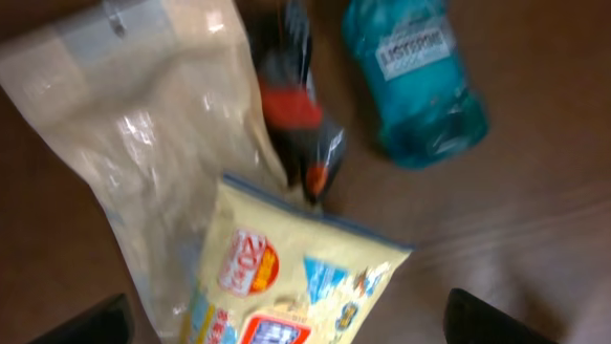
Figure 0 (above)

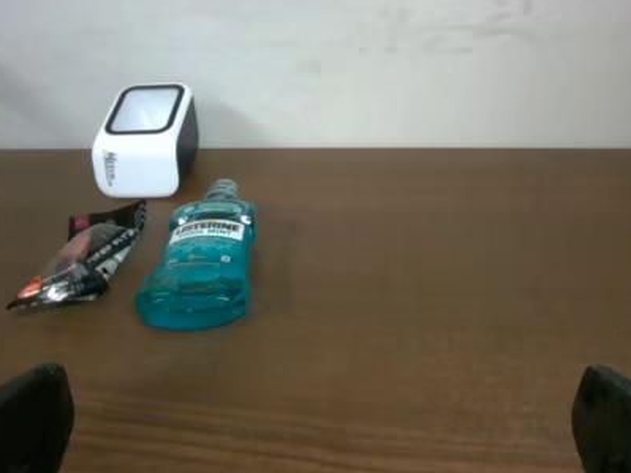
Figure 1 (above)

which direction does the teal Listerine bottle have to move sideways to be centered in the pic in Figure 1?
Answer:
right
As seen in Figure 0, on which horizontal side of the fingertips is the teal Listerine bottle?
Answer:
right
